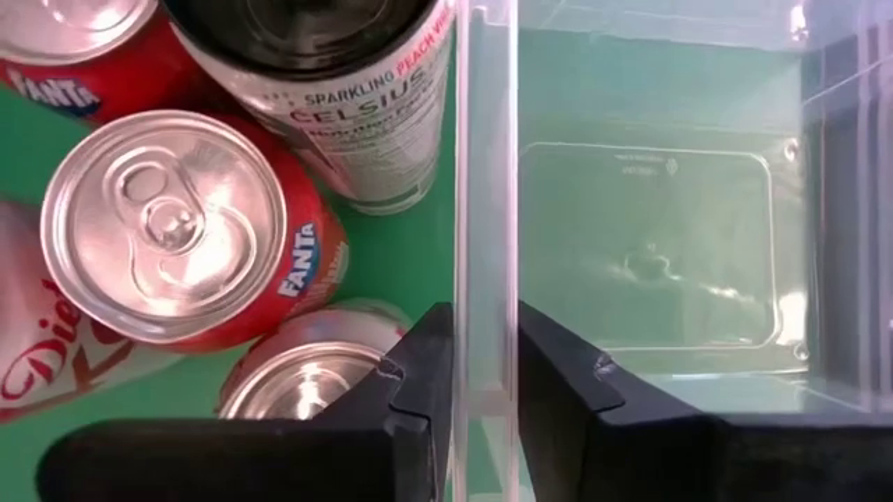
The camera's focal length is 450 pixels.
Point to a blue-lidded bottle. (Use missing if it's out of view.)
missing
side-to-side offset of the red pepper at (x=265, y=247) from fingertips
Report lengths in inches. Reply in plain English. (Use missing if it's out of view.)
missing
